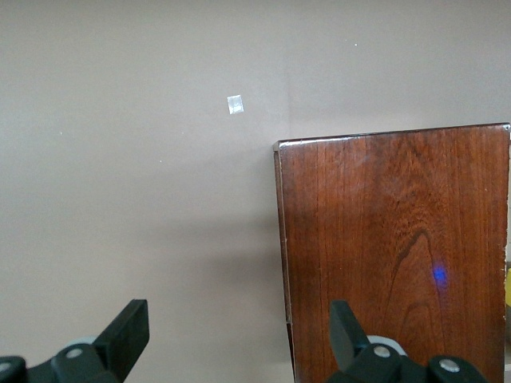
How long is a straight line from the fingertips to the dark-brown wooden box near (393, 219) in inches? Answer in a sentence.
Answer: I estimate 9.8 inches.
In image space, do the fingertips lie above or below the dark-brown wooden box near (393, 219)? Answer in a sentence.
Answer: The fingertips appear below the dark-brown wooden box near (393, 219) in the picture.
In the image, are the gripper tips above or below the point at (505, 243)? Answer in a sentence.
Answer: In the image, the gripper tips are below the point at (505, 243).
